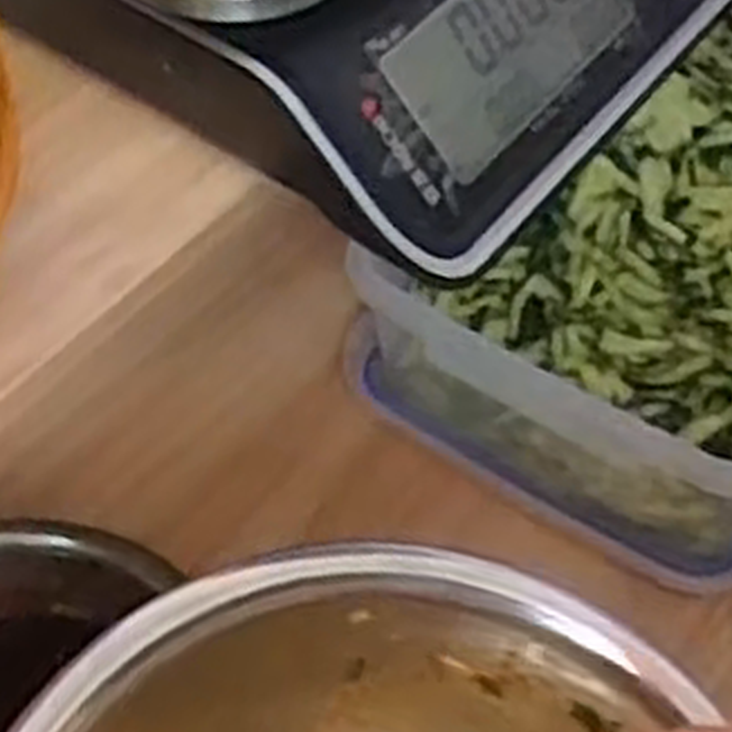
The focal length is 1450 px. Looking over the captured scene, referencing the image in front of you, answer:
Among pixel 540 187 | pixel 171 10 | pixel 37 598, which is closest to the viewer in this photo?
pixel 171 10

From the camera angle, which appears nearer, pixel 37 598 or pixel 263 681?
pixel 263 681

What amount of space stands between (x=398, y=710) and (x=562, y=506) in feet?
0.68

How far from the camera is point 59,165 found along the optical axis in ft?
1.81

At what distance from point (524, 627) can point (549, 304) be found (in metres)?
0.26

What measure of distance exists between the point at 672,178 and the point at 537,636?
34.3 centimetres

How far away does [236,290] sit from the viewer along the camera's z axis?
2.807 feet

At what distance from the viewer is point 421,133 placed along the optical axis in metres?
0.51

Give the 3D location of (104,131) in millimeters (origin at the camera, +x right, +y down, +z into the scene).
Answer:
(-101, -91, 561)

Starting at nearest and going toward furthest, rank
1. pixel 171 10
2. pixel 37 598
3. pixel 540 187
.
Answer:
pixel 171 10
pixel 540 187
pixel 37 598

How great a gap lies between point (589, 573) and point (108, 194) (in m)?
0.33

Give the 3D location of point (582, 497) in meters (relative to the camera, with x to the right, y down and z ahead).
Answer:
(0.109, 0.065, 0.725)

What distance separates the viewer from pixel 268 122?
0.50 m

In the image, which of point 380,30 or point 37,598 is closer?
point 380,30

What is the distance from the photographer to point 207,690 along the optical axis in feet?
1.74

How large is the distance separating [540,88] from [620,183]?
0.24 metres

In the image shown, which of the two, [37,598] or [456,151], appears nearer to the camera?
[456,151]

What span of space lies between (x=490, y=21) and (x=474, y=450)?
0.28m

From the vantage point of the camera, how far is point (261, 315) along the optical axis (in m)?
0.84

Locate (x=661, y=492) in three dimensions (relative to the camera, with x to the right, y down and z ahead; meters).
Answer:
(0.139, 0.059, 0.680)

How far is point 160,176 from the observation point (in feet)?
1.80

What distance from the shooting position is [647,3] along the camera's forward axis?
577 millimetres

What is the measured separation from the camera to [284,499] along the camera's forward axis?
2.548ft
